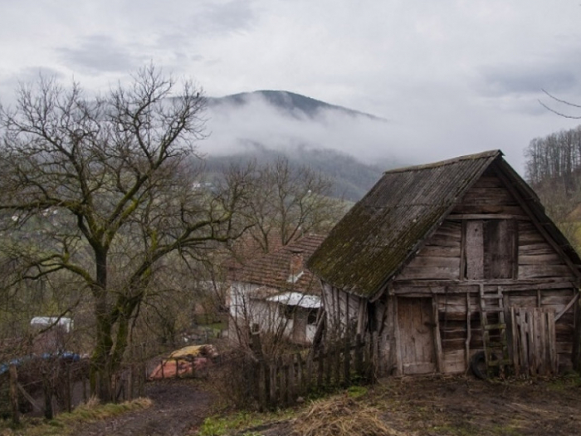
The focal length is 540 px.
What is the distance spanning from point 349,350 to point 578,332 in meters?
5.57

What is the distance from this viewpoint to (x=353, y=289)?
12185 millimetres

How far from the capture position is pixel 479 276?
12409mm

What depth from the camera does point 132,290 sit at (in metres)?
16.5

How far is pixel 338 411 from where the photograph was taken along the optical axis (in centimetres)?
836

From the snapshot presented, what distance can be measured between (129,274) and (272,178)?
1958 cm

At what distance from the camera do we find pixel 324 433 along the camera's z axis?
300 inches

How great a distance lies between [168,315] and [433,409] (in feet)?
39.0

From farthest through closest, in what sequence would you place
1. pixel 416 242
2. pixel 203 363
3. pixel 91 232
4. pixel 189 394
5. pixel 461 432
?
pixel 203 363 → pixel 189 394 → pixel 91 232 → pixel 416 242 → pixel 461 432

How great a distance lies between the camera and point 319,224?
37526 millimetres

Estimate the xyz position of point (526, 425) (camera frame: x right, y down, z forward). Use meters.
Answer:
(3.94, 3.46, 9.04)

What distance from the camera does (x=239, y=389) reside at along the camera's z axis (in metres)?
11.4

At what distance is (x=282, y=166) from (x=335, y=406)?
109 ft

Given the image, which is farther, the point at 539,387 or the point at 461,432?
the point at 539,387

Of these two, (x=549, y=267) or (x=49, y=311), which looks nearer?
(x=549, y=267)

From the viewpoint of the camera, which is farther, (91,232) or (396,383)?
(91,232)

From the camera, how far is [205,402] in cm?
1753

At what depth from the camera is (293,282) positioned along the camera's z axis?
23728 millimetres

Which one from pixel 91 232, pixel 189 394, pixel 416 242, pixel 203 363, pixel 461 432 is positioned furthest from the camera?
pixel 203 363

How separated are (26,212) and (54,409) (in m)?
5.55

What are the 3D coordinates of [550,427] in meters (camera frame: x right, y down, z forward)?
(4.28, 3.44, 8.91)

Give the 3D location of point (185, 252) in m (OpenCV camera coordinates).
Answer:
(-3.51, 1.17, 17.84)

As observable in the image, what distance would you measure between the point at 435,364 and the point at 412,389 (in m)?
1.22
